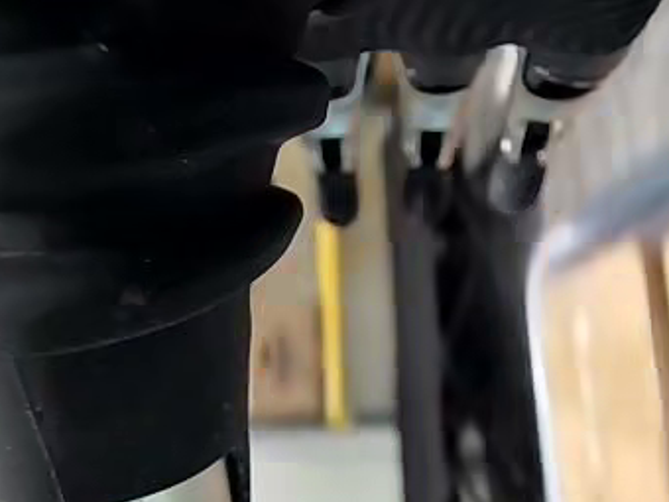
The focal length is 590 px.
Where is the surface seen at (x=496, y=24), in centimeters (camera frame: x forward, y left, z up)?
(9.1, -2.4, 3.4)

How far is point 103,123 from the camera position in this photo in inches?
2.04

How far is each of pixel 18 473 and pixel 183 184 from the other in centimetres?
3.7

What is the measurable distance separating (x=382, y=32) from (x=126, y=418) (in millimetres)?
64

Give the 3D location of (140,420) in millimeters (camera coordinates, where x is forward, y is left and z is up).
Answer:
(65, 21, -19)

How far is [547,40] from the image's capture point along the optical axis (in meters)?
0.098

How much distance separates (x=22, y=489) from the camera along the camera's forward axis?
0.065 meters

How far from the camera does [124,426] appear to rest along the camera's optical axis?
64 mm

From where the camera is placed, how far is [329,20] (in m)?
0.072

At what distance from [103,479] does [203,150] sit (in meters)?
0.039

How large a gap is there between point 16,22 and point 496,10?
6.5 cm

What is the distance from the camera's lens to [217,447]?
7.5 cm

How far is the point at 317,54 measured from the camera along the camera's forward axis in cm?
9.2

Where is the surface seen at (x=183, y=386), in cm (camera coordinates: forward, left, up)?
(6.7, 1.7, -1.5)

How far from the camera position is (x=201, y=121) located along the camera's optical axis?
0.056 meters

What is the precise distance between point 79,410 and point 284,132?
0.036m

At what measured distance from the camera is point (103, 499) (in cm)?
6.8
